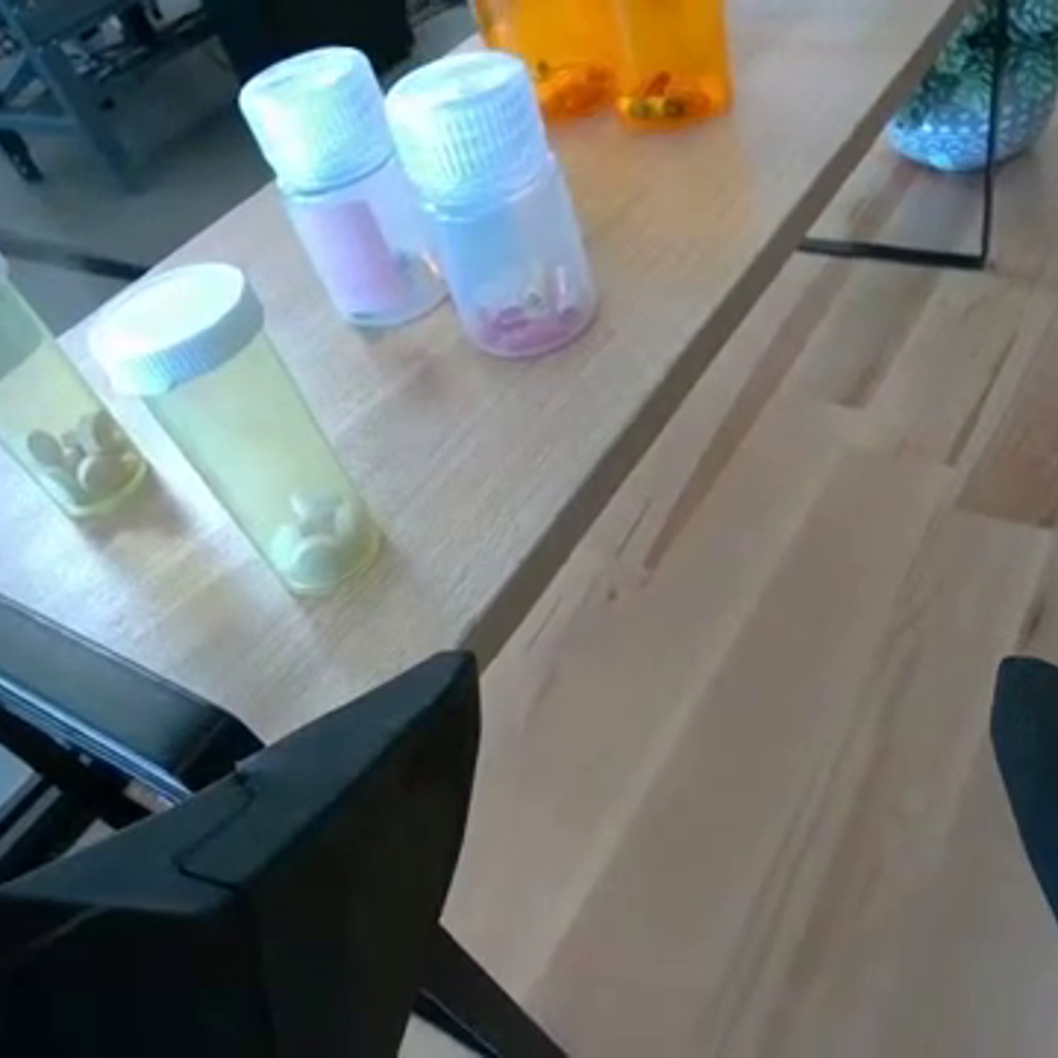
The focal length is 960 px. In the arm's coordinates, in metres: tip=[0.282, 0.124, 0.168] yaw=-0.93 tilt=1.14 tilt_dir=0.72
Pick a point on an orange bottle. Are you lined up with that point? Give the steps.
Orange bottle: at (680, 83)
Where the gripper would land if lowered vertically: below the image
Error right in the image ≈ -0.010 m
Error up in the image ≈ 0.248 m
Image right, in the arm's axes = (cos(yaw), sin(yaw)) = (cos(-0.93), sin(-0.93)) = (0.598, -0.802)
Image up, in the arm's axes = (-sin(yaw), cos(yaw)) = (0.802, 0.598)
Move = error right × image right + error up × image up = -0.010 × (0.598, -0.802) + 0.248 × (0.802, 0.598) = (0.193, 0.156) m
Target = tip + move = (0.282, 0.124) + (0.193, 0.156) = (0.475, 0.280) m
Length of the move = √(0.193² + 0.156²) = 0.248 m
Lined up (within 0.02 m)? 0.248 ≥ 0.02, so no
